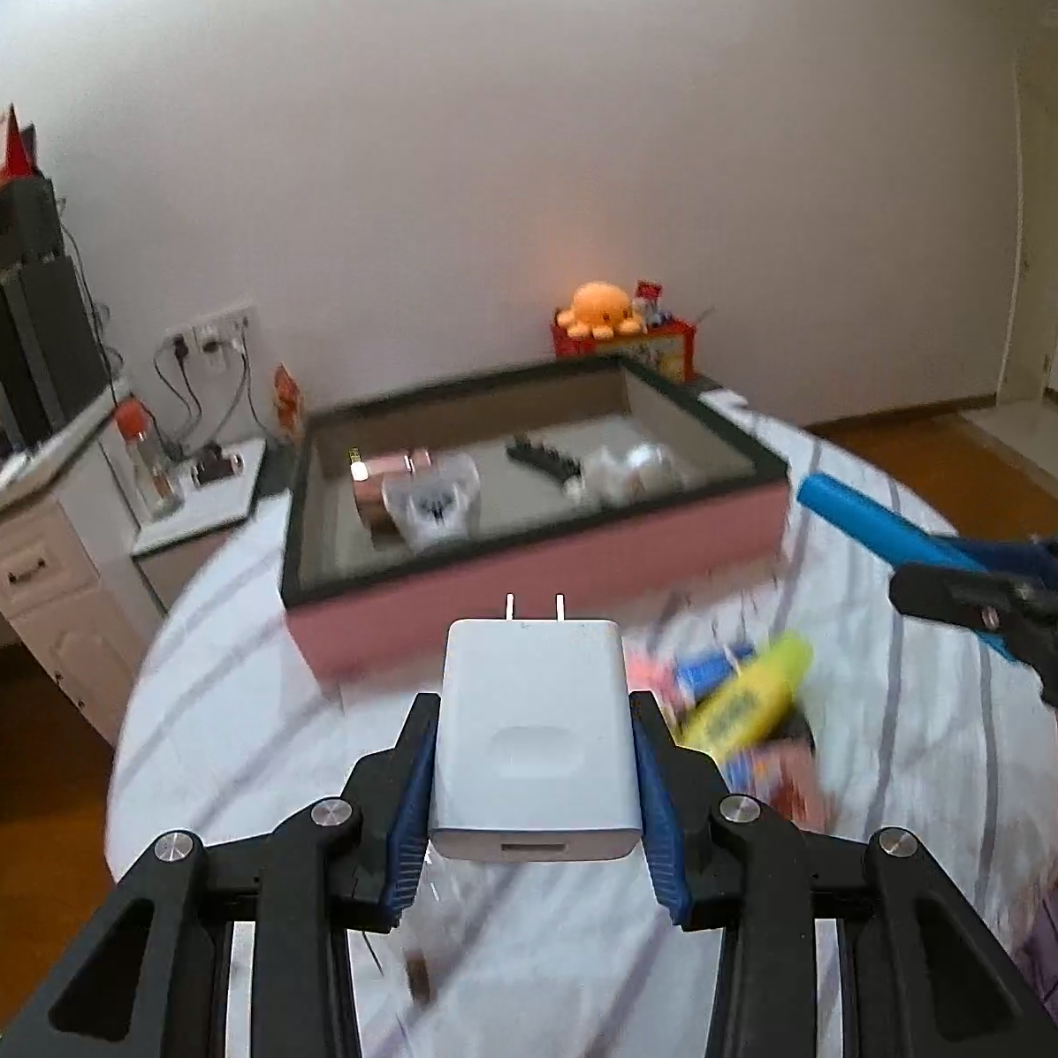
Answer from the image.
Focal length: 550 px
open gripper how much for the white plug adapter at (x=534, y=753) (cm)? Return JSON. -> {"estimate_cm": 3.7}
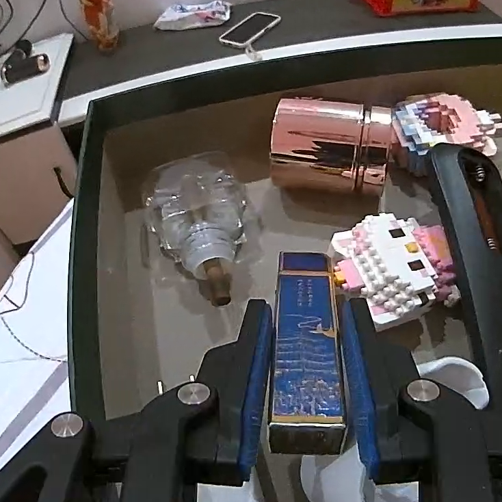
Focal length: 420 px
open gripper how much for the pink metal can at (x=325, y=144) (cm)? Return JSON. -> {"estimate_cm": 5.2}
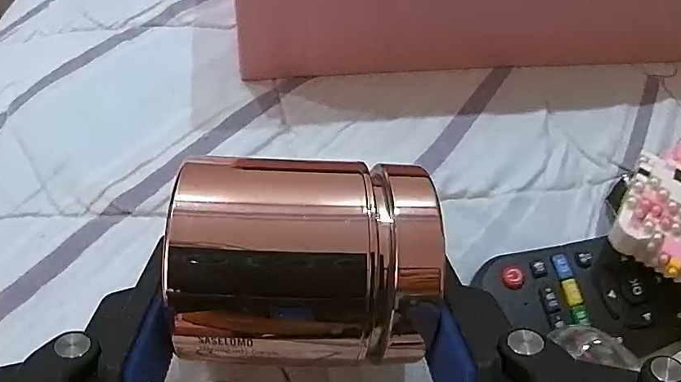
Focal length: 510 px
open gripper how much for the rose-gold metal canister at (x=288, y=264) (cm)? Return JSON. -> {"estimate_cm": 5.3}
